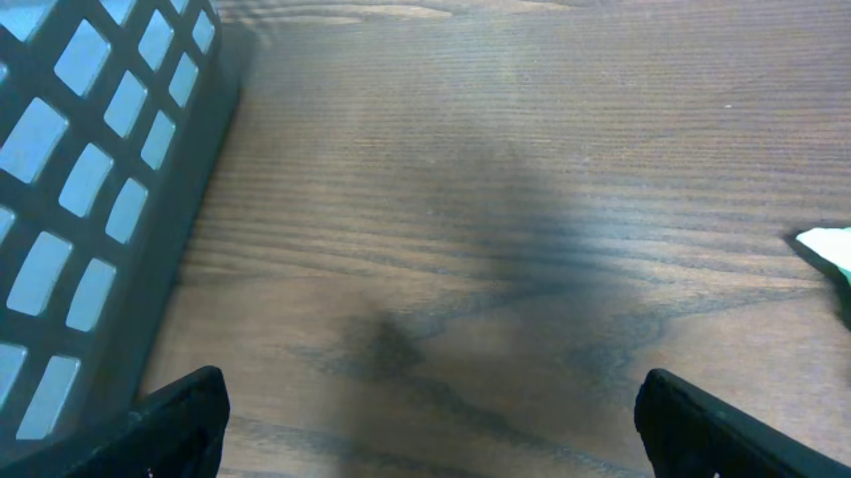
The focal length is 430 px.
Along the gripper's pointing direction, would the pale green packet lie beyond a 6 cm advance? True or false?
true
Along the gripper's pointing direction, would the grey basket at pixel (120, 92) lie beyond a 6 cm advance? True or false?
true
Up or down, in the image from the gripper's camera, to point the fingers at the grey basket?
up
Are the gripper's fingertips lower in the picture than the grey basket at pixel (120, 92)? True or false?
true
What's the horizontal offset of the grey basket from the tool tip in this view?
11.7 cm to the left
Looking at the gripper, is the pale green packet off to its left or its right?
right
